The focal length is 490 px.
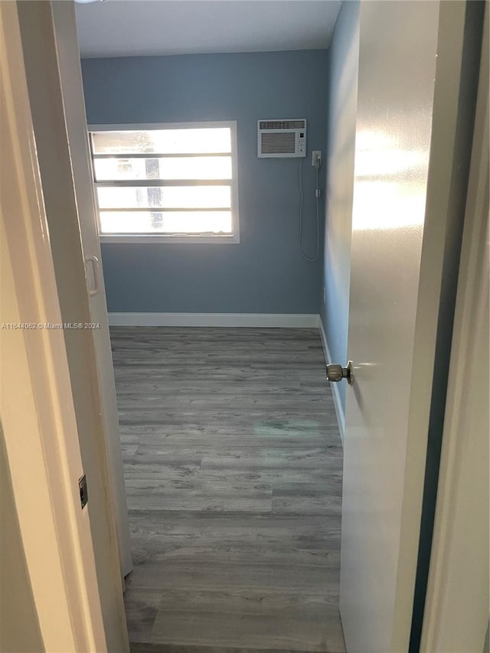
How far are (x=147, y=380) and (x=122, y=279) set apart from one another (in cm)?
156

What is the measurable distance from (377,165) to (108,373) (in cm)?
112

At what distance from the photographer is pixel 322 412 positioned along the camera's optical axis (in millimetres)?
3119

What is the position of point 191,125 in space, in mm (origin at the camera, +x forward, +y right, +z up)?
(4379, -484, 1805)

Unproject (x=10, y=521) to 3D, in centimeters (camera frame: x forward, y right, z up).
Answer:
(84, -40, -33)

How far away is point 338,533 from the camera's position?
2.08 meters

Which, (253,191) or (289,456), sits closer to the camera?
(289,456)

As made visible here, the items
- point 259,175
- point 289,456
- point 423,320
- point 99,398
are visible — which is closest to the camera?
point 423,320

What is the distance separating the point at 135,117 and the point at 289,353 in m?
2.53

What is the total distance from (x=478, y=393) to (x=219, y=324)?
4.23 m

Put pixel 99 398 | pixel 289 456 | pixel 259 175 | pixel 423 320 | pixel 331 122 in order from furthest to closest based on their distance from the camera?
pixel 259 175
pixel 331 122
pixel 289 456
pixel 99 398
pixel 423 320

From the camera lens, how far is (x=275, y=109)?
425 cm

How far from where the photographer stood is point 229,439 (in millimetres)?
2834

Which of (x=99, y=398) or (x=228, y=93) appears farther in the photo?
(x=228, y=93)

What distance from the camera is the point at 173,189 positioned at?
15.3 feet

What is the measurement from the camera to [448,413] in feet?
2.49

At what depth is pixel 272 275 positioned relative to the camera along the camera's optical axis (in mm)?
4699

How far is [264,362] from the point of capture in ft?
13.0

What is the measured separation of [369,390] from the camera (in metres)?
1.14

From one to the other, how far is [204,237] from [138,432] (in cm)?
230

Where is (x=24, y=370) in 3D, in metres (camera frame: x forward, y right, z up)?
(0.74, -0.33, -0.07)

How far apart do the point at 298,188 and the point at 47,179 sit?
3853 millimetres

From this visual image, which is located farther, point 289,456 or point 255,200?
point 255,200
